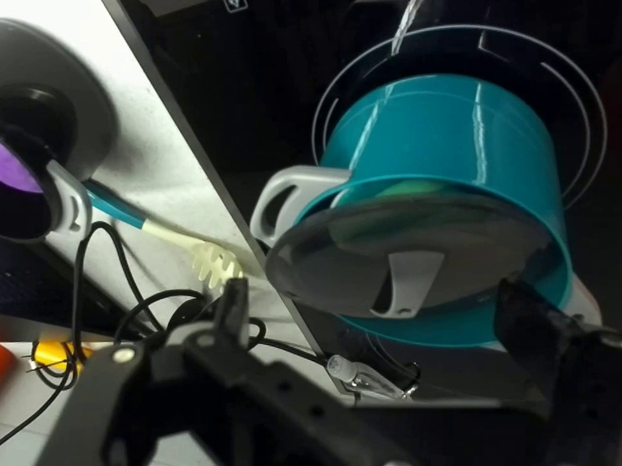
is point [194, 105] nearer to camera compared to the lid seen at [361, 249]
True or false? False
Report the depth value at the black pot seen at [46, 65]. 25.7 centimeters
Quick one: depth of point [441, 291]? 18.7 centimeters
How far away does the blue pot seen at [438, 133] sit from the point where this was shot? 18.3 centimeters
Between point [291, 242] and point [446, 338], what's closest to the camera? Point [291, 242]
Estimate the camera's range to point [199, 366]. 10.6 centimeters
